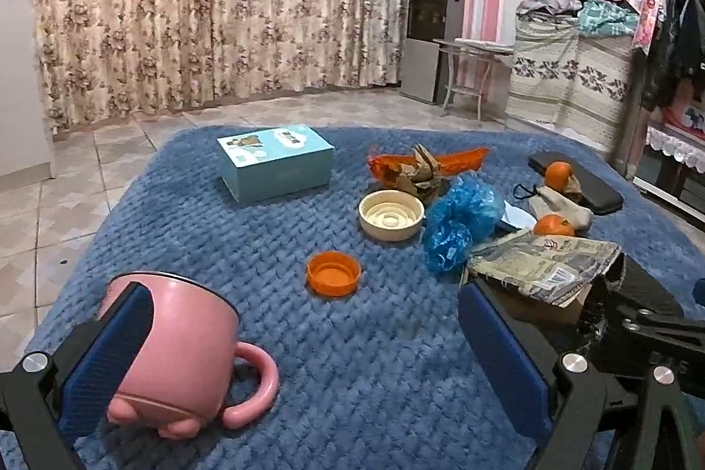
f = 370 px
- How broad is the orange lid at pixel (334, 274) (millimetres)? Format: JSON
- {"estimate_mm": 43}
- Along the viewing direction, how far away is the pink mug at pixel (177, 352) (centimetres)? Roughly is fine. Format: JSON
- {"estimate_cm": 14}
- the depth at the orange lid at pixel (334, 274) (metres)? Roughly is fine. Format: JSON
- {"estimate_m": 0.29}
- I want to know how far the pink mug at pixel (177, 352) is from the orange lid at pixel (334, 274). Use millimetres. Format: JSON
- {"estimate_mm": 162}
